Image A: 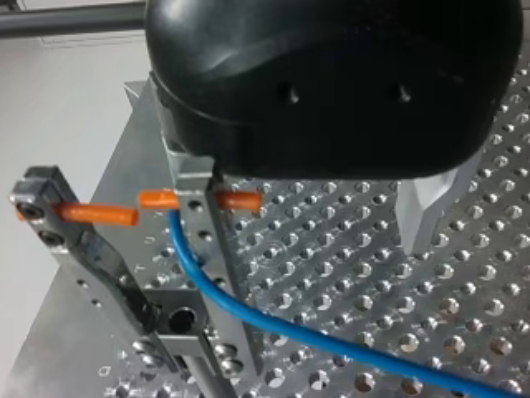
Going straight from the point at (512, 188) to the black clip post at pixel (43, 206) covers 26.6 cm.
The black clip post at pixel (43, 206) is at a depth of 8.3 cm.
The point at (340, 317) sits 24.3 cm from the camera.
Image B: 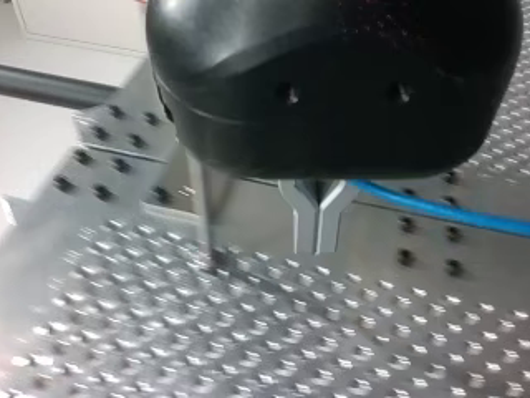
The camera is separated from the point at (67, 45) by 178.6 cm.
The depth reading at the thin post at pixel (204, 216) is 28.8 cm.
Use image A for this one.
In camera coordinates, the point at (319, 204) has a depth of 29.3 cm.
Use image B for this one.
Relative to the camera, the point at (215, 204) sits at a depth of 35.3 cm.
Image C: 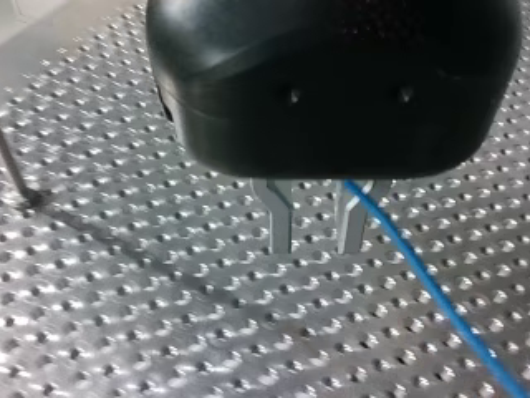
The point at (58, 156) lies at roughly 34.0 cm from the camera.
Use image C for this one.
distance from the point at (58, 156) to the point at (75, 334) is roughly 13.3 cm
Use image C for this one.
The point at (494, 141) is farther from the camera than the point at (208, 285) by 9.5 cm.
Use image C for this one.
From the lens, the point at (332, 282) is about 28.4 cm away.
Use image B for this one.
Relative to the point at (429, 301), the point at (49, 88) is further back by 19.6 cm.
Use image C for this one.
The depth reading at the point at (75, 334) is 25.8 cm.
